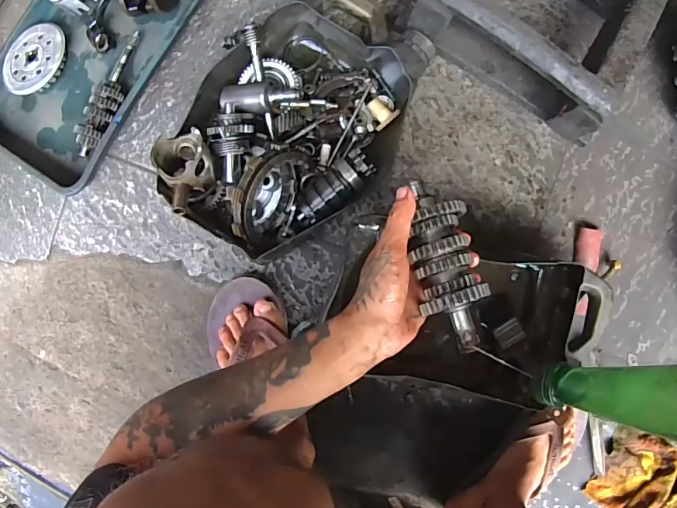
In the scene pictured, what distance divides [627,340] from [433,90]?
0.433 meters

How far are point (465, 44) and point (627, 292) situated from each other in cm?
40.0

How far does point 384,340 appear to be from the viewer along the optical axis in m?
0.377

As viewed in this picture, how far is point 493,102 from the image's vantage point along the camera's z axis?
57.8 cm

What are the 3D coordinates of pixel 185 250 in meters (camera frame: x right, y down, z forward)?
(-0.188, -0.005, 0.569)

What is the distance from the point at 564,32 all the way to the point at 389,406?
57.3 cm

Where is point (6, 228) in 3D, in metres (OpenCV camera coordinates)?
(-0.477, -0.040, 0.561)

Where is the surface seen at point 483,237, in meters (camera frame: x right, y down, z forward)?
(0.179, -0.021, 0.575)

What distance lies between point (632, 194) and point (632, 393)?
0.459 m

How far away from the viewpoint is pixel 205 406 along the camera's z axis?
0.342 metres

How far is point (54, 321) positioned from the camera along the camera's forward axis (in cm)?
57.3

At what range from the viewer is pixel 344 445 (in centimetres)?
57.8

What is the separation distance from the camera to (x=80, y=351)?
0.576m

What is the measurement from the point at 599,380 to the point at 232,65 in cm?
49.1

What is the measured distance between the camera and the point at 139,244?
566mm

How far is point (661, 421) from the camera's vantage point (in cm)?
20.1

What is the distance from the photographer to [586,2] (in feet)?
1.855
